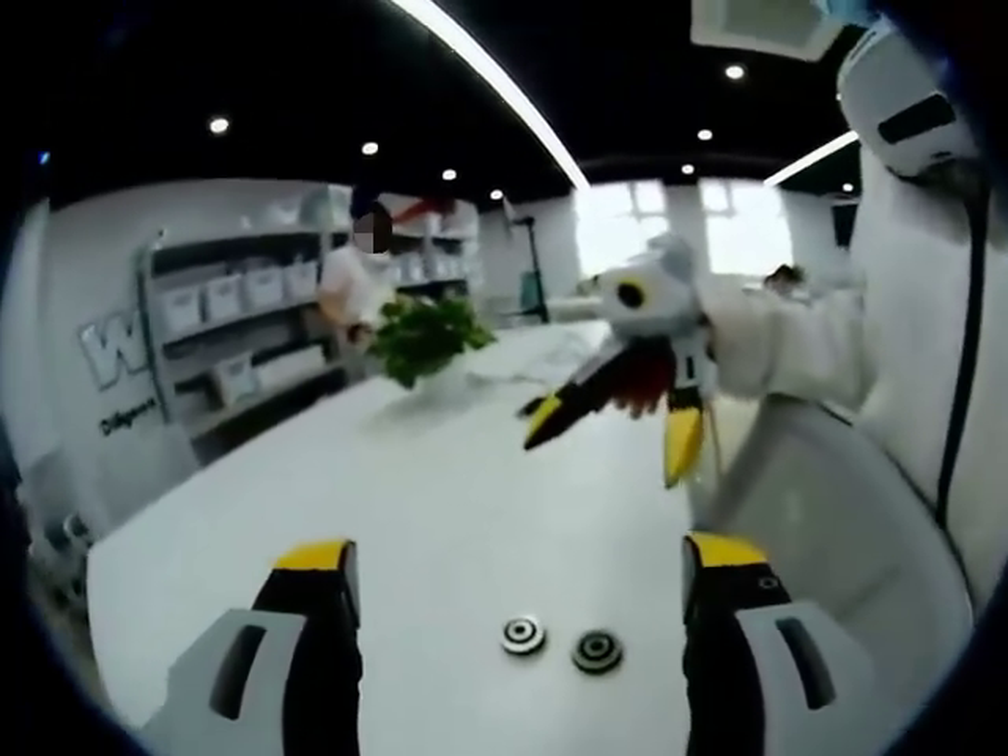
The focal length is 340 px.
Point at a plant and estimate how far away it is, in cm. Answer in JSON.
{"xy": [421, 334], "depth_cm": 83.0}
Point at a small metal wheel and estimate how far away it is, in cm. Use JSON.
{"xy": [596, 654], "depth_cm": 20.6}
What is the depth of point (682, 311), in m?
0.222
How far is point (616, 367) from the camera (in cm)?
26.9
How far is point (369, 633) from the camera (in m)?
0.256
